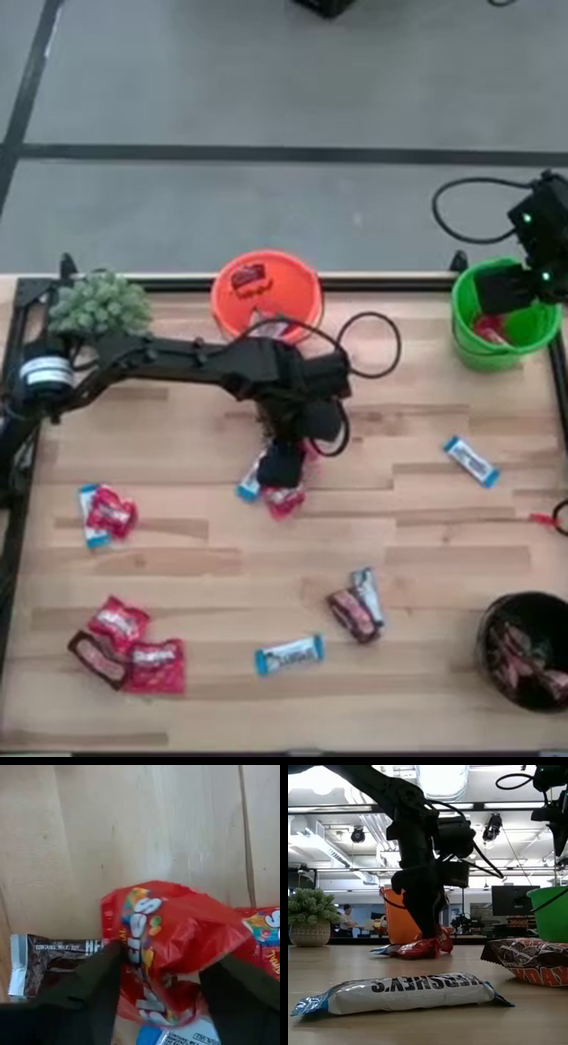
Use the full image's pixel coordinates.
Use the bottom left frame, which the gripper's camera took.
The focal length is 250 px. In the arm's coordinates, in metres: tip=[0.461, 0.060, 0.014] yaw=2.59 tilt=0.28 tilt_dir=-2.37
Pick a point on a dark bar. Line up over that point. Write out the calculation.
Dark bar: at (54, 964)
Spot straight below the gripper: (160, 951)
Gap right in the image ~ -0.047 m
Gap up in the image ~ -0.006 m
Image right, in the arm's axes = (cos(yaw), sin(yaw)) = (cos(2.59), sin(2.59)) = (-0.852, 0.524)
Image up, in the arm's axes = (-sin(yaw), cos(yaw)) = (-0.524, -0.852)
Move = gap right * image right + gap up * image up = -0.047 * (-0.852, 0.524) + (-0.006) * (-0.524, -0.852) = (0.043, -0.020) m
Target = tip + move = (0.461, 0.060) + (0.043, -0.020) = (0.504, 0.040) m
Length of the move = sqrt(0.043**2 + (-0.020)**2) = 0.047 m
Lined up before moving (within 0.02 m)? 0.047 >= 0.02, so no
